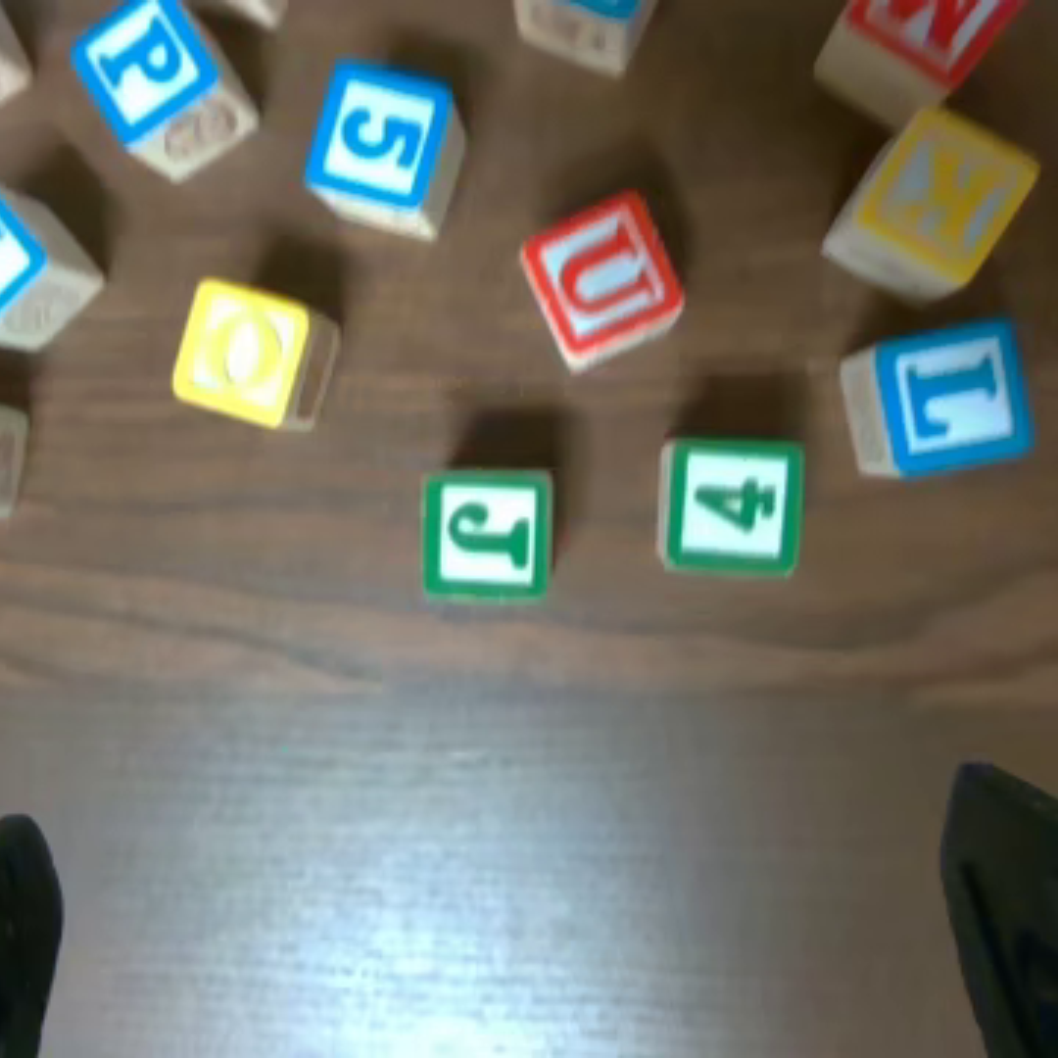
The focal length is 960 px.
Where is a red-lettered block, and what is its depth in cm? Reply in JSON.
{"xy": [598, 265], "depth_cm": 22.3}
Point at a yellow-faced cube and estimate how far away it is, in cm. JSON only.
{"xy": [930, 210], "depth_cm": 21.3}
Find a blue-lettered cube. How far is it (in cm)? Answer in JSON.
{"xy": [1, 265], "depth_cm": 24.2}
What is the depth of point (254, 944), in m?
0.28
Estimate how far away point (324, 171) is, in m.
0.23
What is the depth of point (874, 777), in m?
0.25
